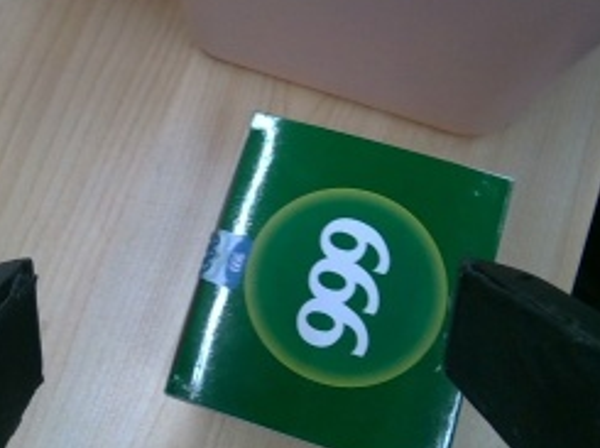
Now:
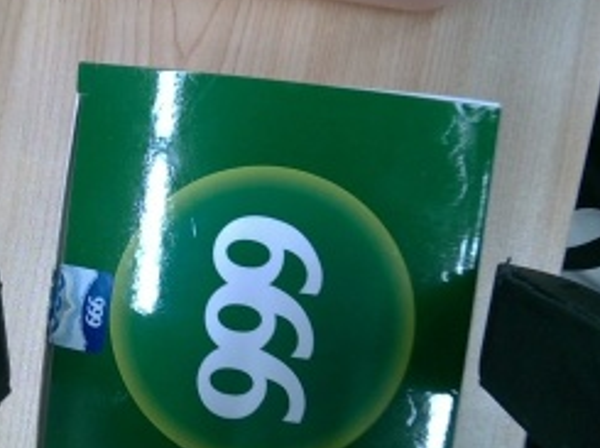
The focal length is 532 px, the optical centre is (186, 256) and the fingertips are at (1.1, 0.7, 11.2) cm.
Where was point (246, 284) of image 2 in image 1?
[339, 260]
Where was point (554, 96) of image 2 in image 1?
[559, 210]
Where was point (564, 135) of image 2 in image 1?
[565, 239]
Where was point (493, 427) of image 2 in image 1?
out of view
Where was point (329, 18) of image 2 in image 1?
[397, 129]
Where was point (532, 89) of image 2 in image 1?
[542, 201]
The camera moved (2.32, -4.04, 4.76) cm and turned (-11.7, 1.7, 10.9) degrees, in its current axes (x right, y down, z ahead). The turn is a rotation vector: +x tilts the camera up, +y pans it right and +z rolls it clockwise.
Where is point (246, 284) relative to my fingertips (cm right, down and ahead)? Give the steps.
In image 1: (339, 260)
Lens distortion: small
Corrected for the turn = (339, 260) rotated by (11.7, -1.7, -10.9) degrees = (313, 123)
Shift in y = 123 - 284 = -161 px
Pixels from centre = 123 - 256 = -133 px
Depth = (focal length * move down - pixels from centre * move ahead) / shift = (532 * (-4.04) - (-133) * 4.76) / (-161) = (-2149.28 - (-633.08)) / (-161) = -1516.2 / (-161) = 9.4 cm
Right of the camera = (x - centre x) * depth / focal length = (246 - 186) * 9.4 / 532 = 1.1 cm
Down from the camera = (y - centre y) * depth / focal length = (284 - 256) * 9.4 / 532 = 0.5 cm
Offset = (right, down, depth) - fingertips = (1.1, 0.5, 9.4) - (1.1, 0.7, 11.2) = (0.0, -0.2, -1.8) cm
Between the fingers? yes
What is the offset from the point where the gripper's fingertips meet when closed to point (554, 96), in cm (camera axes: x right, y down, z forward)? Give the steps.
In image 1: (559, 210)
Lens distortion: small
Corrected for the turn = (559, 210) rotated by (11.7, -1.7, -10.9) degrees = (529, 28)
Shift in y = 28 - 96 = -68 px
Pixels from centre = 28 - 256 = -228 px
Depth = (focal length * move down - pixels from centre * move ahead) / shift = (532 * (-4.04) - (-228) * 4.76) / (-68) = (-2149.28 - (-1085.28)) / (-68) = -1064 / (-68) = 15.6 cm
Right of the camera = (x - centre x) * depth / focal length = (554 - 186) * 15.6 / 532 = 10.8 cm
Down from the camera = (y - centre y) * depth / focal length = (96 - 256) * 15.6 / 532 = -4.7 cm
Offset = (right, down, depth) - fingertips = (10.8, -4.7, 15.6) - (1.1, 0.7, 11.2) = (9.7, -5.4, 4.4) cm
Between the fingers? no
